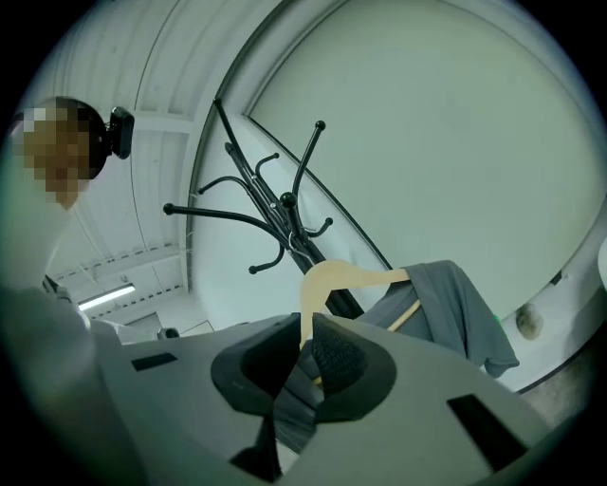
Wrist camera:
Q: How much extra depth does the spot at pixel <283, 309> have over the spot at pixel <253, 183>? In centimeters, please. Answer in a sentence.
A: Depth difference is 48.2 cm.
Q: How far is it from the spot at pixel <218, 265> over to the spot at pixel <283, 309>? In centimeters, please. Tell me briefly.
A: Straight line: 87.9 cm.
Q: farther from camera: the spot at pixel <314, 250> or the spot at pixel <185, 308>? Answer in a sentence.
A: I think the spot at pixel <185, 308>.
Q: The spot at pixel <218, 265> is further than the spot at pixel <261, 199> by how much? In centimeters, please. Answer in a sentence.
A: My estimate is 96.9 cm.
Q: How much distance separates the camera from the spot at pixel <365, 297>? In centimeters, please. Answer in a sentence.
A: That's 48.3 cm.
